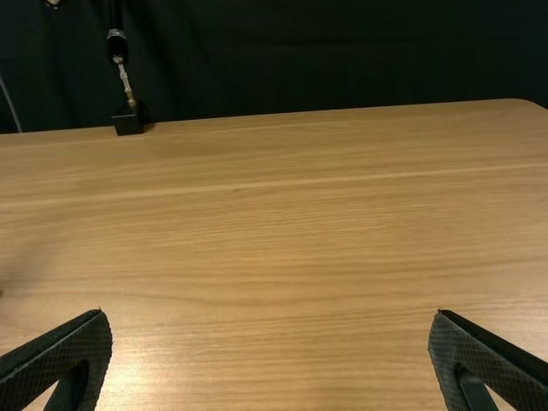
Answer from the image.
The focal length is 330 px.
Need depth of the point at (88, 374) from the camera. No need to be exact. 8cm or so.
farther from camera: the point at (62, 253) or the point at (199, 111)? The point at (199, 111) is the more distant one.
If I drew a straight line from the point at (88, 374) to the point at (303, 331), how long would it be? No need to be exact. That's roughly 19cm.
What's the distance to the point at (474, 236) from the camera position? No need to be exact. Approximately 32cm.
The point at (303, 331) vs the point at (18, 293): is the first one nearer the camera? yes
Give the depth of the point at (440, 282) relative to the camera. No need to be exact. About 28cm from the camera.
